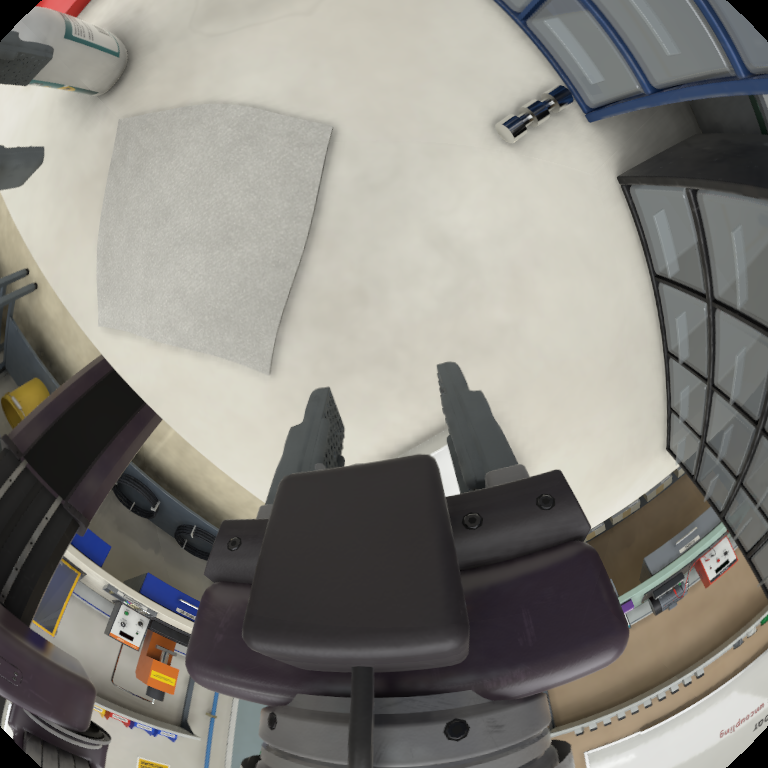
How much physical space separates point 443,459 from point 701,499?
251.6 cm

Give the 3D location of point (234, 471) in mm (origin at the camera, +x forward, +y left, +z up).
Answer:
(312, 169, -99)

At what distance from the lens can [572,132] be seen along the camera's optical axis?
0.151 m

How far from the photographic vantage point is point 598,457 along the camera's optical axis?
0.321m

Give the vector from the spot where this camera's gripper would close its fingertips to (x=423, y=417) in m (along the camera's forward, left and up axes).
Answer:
(0.120, -0.034, -0.023)

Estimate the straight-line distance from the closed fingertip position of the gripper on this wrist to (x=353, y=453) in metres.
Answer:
0.156

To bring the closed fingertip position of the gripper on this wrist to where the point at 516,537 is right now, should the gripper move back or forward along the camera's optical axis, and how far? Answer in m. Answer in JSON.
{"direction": "back", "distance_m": 0.102}

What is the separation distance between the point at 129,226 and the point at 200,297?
9.9cm

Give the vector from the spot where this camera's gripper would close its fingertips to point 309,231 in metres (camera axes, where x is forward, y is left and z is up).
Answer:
(0.036, 0.054, 0.114)

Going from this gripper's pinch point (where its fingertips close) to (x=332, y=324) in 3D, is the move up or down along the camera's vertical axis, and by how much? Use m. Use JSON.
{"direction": "up", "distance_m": 0.053}

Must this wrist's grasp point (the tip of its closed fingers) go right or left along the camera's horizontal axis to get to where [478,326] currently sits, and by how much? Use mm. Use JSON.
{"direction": "right", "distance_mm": 73}

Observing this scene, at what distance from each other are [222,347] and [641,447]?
0.513 metres

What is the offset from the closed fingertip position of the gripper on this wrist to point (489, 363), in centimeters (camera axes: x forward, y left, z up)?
(9.4, -8.7, 2.5)

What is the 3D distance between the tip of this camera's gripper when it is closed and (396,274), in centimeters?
10.3

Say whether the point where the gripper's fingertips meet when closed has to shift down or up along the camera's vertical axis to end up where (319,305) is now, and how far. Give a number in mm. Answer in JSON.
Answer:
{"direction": "up", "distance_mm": 66}

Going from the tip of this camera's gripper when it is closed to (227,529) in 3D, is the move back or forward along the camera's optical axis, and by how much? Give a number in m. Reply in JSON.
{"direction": "back", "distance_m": 0.085}

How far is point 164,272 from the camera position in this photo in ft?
0.648

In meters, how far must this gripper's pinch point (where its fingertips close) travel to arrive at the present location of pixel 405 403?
0.113

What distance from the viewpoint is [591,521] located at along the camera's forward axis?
0.403 metres

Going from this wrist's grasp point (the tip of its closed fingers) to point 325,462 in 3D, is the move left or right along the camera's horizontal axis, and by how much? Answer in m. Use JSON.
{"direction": "left", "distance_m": 0.026}
